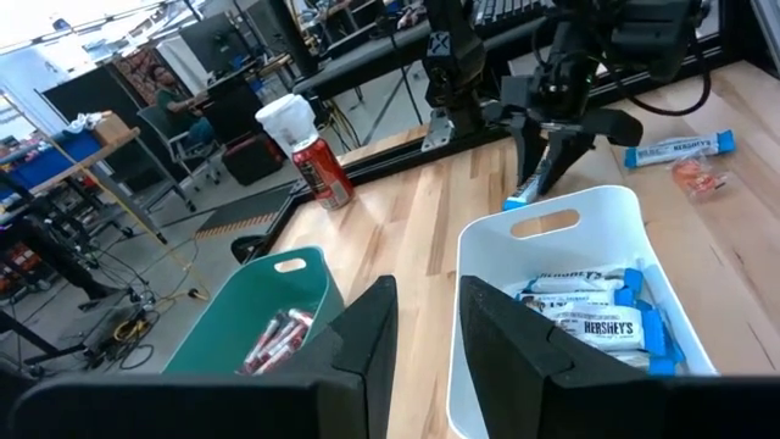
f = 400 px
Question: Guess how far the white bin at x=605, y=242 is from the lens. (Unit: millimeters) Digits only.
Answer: 326

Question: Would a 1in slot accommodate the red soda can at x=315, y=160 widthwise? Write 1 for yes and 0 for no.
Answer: 0

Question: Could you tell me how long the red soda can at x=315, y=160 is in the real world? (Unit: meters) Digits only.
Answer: 0.122

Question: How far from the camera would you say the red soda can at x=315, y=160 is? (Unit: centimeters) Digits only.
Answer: 64.4

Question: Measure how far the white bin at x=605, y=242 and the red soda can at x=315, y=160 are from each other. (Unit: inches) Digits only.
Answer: 17.9

